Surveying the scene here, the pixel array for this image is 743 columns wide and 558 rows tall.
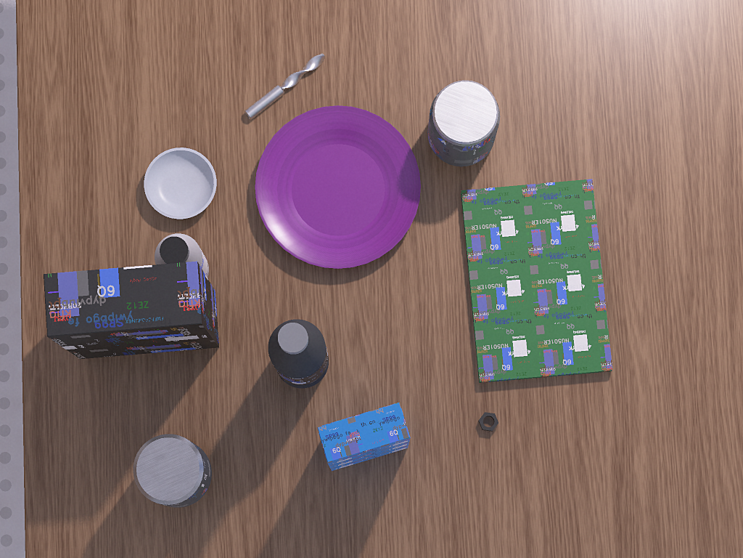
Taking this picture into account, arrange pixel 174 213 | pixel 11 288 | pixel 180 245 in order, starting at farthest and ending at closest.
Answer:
1. pixel 11 288
2. pixel 174 213
3. pixel 180 245

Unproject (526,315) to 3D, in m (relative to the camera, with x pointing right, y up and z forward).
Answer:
(0.172, -0.041, 2.139)

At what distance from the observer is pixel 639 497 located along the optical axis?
2.124 meters

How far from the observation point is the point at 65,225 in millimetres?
2170

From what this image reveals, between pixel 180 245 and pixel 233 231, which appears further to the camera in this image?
pixel 233 231

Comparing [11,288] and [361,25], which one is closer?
[361,25]

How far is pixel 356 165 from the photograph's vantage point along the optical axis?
2175 mm

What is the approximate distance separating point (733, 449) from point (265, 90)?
0.660 meters

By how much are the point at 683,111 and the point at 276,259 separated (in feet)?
1.607

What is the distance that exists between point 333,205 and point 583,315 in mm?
305

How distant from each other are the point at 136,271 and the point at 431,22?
49.1 centimetres

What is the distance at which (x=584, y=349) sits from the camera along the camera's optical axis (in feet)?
7.000

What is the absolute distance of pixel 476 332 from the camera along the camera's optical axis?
2137 mm

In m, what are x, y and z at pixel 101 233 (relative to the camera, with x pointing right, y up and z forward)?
(-0.303, 0.051, 2.169)

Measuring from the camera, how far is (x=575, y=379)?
2.143 m

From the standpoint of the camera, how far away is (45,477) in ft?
6.987

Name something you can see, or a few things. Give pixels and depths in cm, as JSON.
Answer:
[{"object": "jar", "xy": [463, 123], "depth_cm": 207.2}, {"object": "box", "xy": [131, 310], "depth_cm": 193.7}]

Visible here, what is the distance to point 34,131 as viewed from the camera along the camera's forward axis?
218.6 cm
